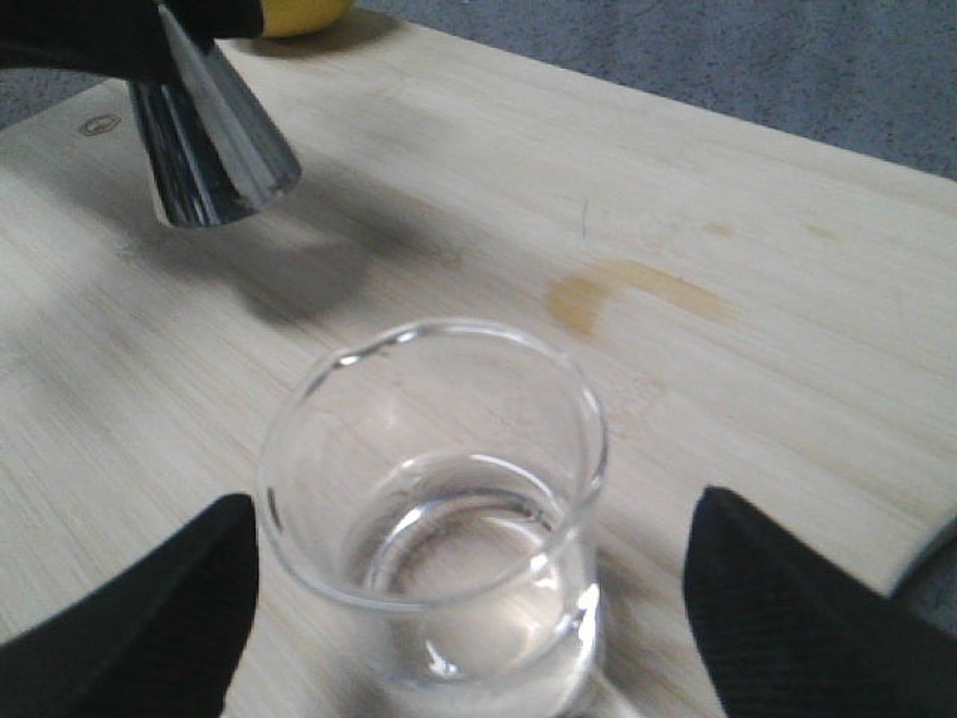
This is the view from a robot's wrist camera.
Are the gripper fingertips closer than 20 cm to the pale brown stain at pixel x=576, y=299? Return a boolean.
true
